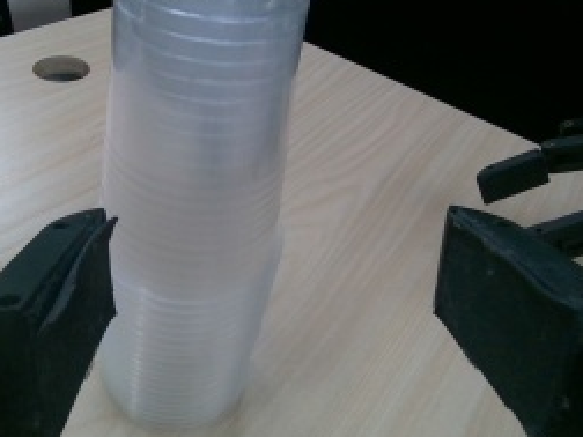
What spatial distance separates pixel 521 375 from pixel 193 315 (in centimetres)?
11.5

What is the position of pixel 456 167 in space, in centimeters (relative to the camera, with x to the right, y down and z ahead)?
(13.6, -4.3, 44.0)

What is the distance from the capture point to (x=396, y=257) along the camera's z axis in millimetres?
341

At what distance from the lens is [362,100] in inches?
19.45

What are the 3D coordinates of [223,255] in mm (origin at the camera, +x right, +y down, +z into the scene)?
(-22, 12, 160)

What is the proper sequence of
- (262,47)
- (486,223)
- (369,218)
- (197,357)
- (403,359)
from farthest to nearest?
(369,218) → (403,359) → (197,357) → (262,47) → (486,223)

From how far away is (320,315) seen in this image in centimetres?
29.2

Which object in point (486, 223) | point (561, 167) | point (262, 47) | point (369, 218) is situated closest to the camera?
point (486, 223)

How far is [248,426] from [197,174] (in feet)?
0.476

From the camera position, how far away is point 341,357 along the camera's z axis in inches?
10.82

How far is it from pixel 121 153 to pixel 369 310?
0.649 feet

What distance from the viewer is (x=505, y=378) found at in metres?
0.085

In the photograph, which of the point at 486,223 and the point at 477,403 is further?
the point at 477,403

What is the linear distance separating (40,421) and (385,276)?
10.86 inches

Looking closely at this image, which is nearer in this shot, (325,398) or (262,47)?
(262,47)

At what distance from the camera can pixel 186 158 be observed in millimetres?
136

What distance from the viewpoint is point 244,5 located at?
0.384 feet

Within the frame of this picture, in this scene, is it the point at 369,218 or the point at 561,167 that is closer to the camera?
the point at 561,167

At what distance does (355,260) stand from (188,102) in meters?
0.223

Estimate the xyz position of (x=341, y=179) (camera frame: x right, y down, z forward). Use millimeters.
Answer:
(36, -30, 392)

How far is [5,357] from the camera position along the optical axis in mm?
63

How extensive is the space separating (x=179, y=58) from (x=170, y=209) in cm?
4.6

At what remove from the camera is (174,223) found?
0.490ft
